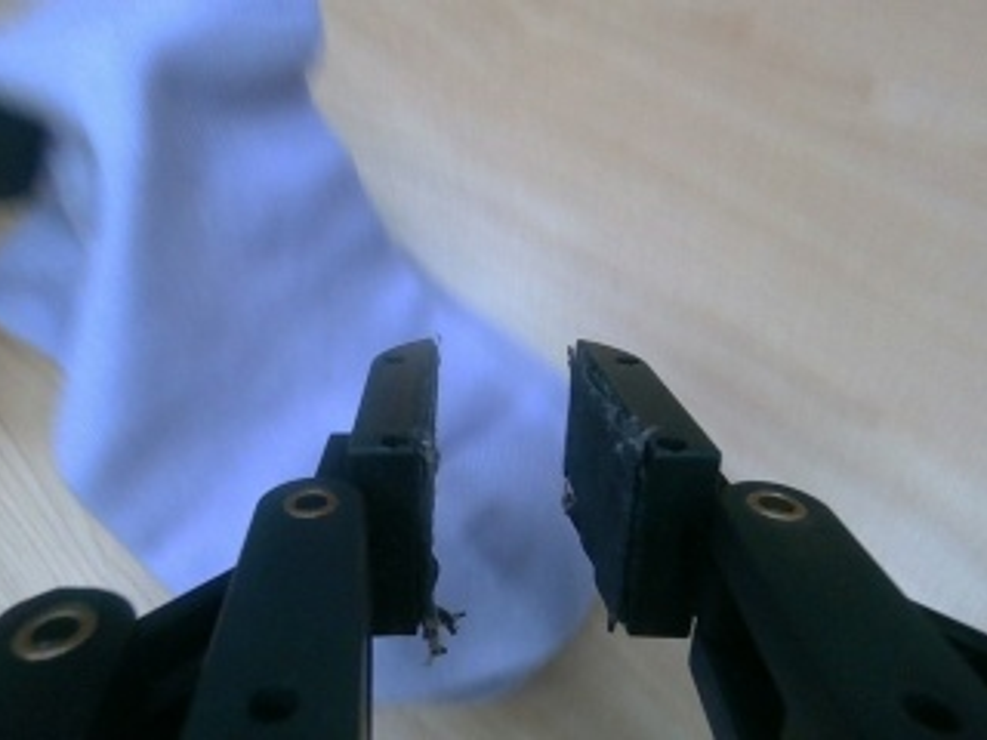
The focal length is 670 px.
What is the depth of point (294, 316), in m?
0.16
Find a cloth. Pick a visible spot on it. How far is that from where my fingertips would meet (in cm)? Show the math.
Where the fingertips would meet: pixel (489, 408), depth ≈ 11.2 cm
Cloth: pixel (198, 272), depth ≈ 15.5 cm
Forward = object depth - fingertip depth = 15.5 - 11.2 = 4.3 cm
Right of the fingertips ≈ -6.4 cm
Down from the fingertips ≈ -2.9 cm
Straight-line distance = √(forward² + right² + down²) = √(4.3² + (-6.4)² + (-2.9)²) = 8.2 cm
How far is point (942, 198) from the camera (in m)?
0.18
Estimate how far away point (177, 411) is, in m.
0.15
